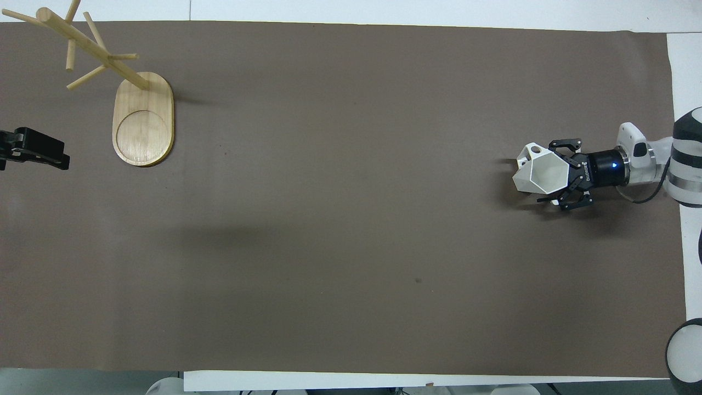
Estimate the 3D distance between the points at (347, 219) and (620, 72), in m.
0.729
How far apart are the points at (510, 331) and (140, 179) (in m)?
0.900
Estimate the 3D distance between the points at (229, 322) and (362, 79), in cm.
63.1
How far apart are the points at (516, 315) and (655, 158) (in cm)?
42.1
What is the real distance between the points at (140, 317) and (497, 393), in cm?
84.7
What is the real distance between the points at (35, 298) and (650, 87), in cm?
149.0
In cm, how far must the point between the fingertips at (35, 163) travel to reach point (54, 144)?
8.9
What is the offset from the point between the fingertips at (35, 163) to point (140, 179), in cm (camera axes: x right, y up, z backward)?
-2.3, -0.8, -30.8
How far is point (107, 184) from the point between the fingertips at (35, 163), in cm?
32.4
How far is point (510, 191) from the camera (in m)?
0.850
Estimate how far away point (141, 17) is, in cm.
88.5
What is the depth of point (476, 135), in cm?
86.8
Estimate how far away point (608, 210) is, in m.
0.849
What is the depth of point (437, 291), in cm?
83.8
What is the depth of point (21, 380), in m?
1.566
